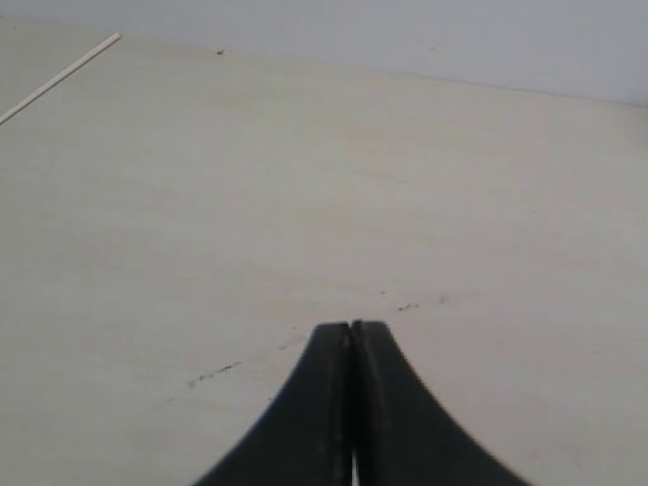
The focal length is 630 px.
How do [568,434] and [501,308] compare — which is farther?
[501,308]

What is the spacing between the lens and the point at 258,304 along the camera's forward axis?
0.378m

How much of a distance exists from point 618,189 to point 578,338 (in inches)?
7.37

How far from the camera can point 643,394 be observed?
33.7 centimetres

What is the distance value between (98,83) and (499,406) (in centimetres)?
47.7

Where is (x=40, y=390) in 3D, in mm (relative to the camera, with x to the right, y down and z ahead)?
(-140, 73, 325)

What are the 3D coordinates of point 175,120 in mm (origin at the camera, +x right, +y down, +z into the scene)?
(-131, -109, 555)

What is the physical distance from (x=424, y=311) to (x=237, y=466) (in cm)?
31.4

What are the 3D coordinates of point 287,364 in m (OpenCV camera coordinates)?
(-0.019, 0.065, 0.343)

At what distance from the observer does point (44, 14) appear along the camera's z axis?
716 mm

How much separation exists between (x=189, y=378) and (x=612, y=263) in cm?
28.5

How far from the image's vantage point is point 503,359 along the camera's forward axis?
1.156 feet

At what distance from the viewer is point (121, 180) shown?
477 mm

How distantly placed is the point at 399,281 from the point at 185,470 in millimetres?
171

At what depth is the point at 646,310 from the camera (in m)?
0.389

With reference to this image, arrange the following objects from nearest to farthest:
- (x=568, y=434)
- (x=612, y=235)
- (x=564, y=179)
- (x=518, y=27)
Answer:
(x=568, y=434) < (x=612, y=235) < (x=564, y=179) < (x=518, y=27)

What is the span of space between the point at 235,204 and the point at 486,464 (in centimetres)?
39.7

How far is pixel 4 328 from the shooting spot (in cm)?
35.6

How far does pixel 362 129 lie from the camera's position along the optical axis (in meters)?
0.559

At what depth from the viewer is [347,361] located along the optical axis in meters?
0.100

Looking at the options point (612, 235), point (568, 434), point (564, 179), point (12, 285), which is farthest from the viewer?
point (564, 179)

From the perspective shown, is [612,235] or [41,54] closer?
[612,235]

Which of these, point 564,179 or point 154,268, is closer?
point 154,268
